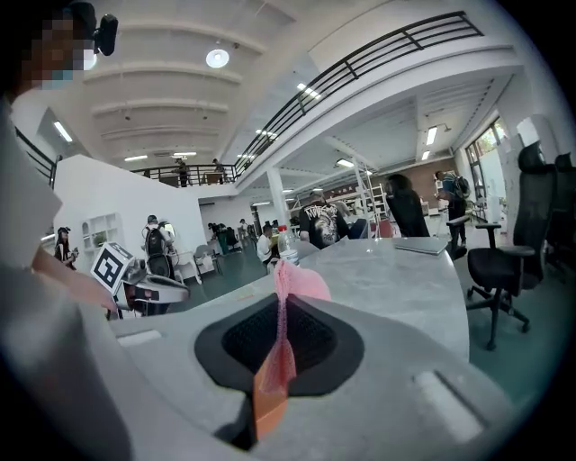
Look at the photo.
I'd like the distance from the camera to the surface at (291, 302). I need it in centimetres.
Close to 9.1 cm.
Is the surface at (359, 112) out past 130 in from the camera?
No.
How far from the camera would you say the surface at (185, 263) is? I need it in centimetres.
Estimated at 253.5 cm.
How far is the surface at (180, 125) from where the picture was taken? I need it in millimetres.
3372 mm, roughly.
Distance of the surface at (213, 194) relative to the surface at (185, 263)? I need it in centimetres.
That's roughly 273.5 cm.
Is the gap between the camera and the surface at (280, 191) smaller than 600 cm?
Yes.
